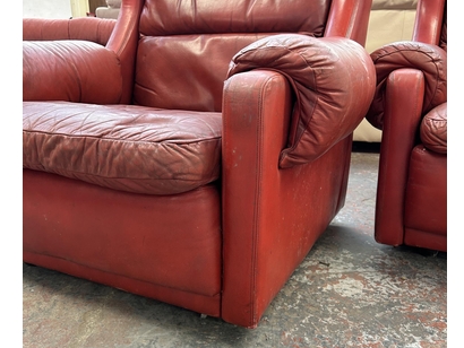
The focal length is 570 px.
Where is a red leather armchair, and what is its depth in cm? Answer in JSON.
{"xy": [414, 119], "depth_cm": 162.0}
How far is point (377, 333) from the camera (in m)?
1.381
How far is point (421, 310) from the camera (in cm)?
148.9
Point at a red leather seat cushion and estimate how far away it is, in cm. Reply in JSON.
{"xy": [125, 145], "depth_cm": 123.2}
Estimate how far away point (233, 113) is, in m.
1.174
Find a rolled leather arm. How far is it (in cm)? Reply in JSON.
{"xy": [315, 88], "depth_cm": 120.3}
